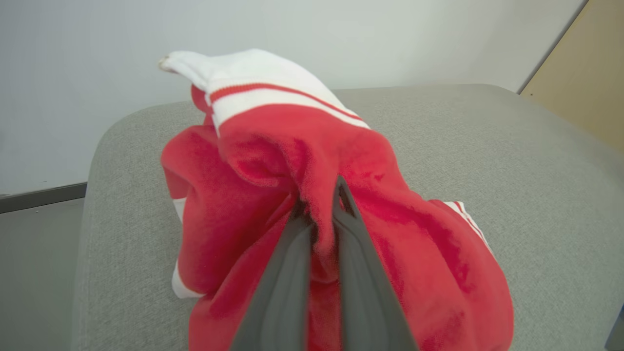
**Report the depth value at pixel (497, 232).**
Approx. 25 cm.

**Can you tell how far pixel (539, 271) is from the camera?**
Approx. 23 cm.

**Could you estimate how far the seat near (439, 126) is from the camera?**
Approx. 38 cm.

